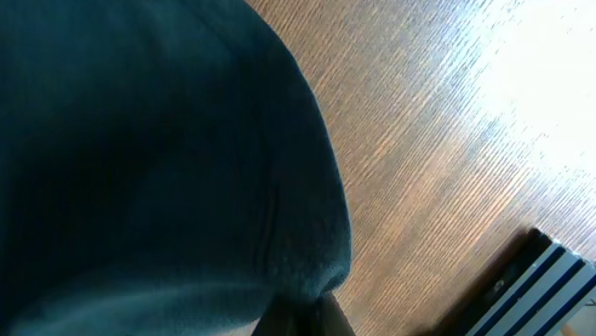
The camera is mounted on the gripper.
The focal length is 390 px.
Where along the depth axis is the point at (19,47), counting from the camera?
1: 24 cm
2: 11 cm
1

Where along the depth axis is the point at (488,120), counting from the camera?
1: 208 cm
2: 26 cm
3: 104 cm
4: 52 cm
2

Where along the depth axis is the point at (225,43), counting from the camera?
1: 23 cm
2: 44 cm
1

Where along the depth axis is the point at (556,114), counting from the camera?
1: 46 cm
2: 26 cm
2

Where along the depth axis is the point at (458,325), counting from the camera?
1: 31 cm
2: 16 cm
1

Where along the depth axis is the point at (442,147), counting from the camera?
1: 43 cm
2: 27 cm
2

